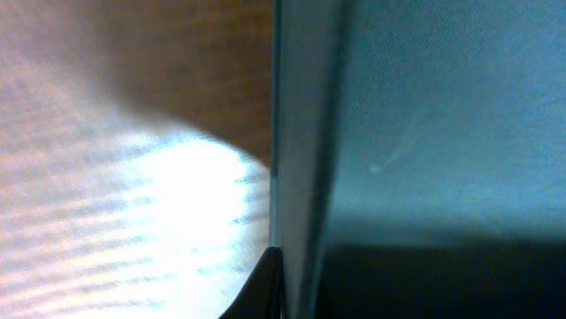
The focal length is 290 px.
How far does the camera sit from the spot at <53, 120>? [centimetres] Format: JSON Answer: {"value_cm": 9.6}
Measure the straight-line distance from the spot at <103, 306> to the spot at <34, 67>. [centimetres] Format: JSON Answer: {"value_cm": 11.3}
The spot at <418, 130> closer than the spot at <103, 306>? Format: JSON Answer: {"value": true}
Find the distance between the spot at <140, 84> and the camera. [centimetres] Format: JSON Answer: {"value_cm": 9.6}
Give the depth of the spot at <53, 213> relative to the camera. [centimetres] Format: JSON Answer: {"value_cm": 11.2}
How far back from the lens is the spot at <34, 67>? [centimetres] Format: JSON Answer: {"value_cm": 8.8}
How far is the spot at <226, 149> from me, looking through this camera? [centimetres] Format: JSON Answer: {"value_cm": 11.2}
